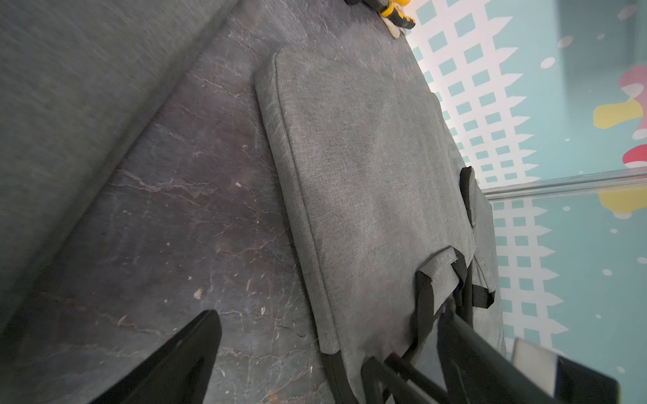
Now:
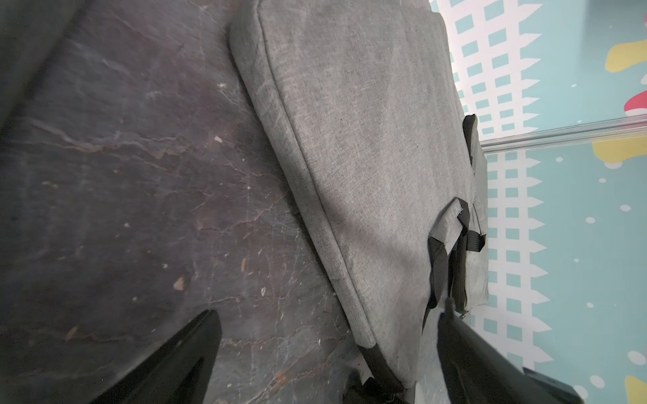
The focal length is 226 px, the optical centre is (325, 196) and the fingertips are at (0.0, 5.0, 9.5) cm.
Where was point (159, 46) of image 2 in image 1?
[205, 122]
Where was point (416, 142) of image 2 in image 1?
[404, 181]
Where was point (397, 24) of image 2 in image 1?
[389, 90]
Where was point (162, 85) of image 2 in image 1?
[204, 147]
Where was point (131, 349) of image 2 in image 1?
[158, 341]
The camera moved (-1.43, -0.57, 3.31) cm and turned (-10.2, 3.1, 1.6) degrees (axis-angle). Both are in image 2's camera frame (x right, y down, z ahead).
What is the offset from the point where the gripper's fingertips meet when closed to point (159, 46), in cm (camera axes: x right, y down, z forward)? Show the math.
In image 1: (205, 122)
Lens distortion: small
Without the rotation = (205, 122) rotated by (10.2, -3.1, -1.6) degrees = (175, 75)
Disparity in y = 75 - 46 = 29 px
Pixels from centre = 75 - 196 = -121 px
Depth = (focal length · move down - pixels from centre · move ahead) / disparity = (226 · (-0.57) - (-121) · 3.31) / 29 = (-128.82 - (-400.51)) / 29 = 271.69 / 29 = 9.4 cm
Right of the camera ≈ -6.9 cm
Down from the camera ≈ -5.9 cm
From the fingertips = (right, down, depth) - fingertips = (-6.9, -5.9, 9.4) - (0.0, 5.0, 9.5) = (-6.9, -10.9, -0.1) cm
Is that point where the fingertips would close? no
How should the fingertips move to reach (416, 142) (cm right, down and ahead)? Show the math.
In image 1: (404, 181)
Lens distortion: small
Without the rotation = (404, 181) rotated by (10.2, -3.1, -1.6) degrees = (392, 138)
Disparity in x = 392 - 416 = -24 px
Pixels from centre = 392 - 325 = 67 px
Depth = (focal length · move right - pixels from centre · move ahead) / disparity = (226 · (-1.43) - 67 · 3.31) / (-24) = (-323.18 - 221.77) / (-24) = -544.95 / (-24) = 22.7 cm
Right of the camera ≈ 9.1 cm
Down from the camera ≈ -5.1 cm
From the fingertips = (right, down, depth) - fingertips = (9.1, -5.1, 22.7) - (0.0, 5.0, 9.5) = (9.1, -10.1, 13.2) cm
Is that point where the fingertips would close? no
